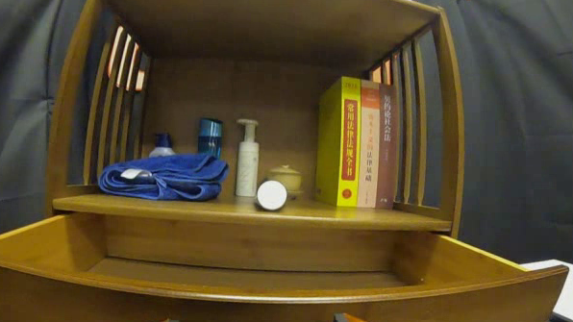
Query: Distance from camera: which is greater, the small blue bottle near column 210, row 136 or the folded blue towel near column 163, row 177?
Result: The small blue bottle is deeper.
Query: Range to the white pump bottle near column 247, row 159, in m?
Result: Roughly 0.673 metres from the viewpoint.
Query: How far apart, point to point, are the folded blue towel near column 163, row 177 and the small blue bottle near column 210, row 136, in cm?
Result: They're about 24.0 centimetres apart.
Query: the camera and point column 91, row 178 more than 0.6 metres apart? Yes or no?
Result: no
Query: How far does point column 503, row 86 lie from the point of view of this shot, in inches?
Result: The camera is 51.1 inches from point column 503, row 86.
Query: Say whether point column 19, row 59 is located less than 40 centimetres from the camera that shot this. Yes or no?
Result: no
